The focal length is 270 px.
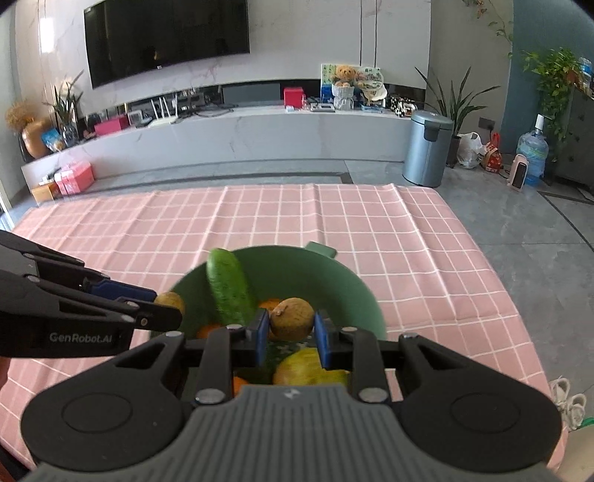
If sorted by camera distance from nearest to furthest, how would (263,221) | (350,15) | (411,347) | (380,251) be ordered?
1. (411,347)
2. (380,251)
3. (263,221)
4. (350,15)

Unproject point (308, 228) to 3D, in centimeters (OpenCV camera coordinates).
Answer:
(2.6, -3.3, 44.3)

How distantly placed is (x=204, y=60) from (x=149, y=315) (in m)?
1.91

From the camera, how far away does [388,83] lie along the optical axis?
5.119 feet

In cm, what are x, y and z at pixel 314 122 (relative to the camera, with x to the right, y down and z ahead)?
(13.4, -75.3, 153.4)

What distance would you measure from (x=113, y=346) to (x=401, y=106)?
1.88 m

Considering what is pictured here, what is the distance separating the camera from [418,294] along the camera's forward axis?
33.1 centimetres

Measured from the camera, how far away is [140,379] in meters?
0.06

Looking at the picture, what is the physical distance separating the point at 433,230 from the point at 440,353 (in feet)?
1.37

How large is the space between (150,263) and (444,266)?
17.44 inches

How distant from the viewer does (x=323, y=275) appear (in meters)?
0.28

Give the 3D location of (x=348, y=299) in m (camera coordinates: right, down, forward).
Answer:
(0.054, 0.048, 0.261)

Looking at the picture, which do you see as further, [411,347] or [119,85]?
[119,85]

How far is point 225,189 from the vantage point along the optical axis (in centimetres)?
55.1

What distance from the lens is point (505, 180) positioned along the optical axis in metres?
1.57

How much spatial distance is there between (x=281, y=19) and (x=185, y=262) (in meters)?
1.73

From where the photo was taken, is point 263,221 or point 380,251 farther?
point 263,221

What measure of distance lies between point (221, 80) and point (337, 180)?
105.2cm

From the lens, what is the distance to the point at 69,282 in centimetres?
14.2

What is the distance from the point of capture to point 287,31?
1.36 metres

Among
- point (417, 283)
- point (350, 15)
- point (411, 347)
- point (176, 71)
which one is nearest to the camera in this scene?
point (411, 347)

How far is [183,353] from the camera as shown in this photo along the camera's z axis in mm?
86

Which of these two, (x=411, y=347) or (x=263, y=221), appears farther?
(x=263, y=221)
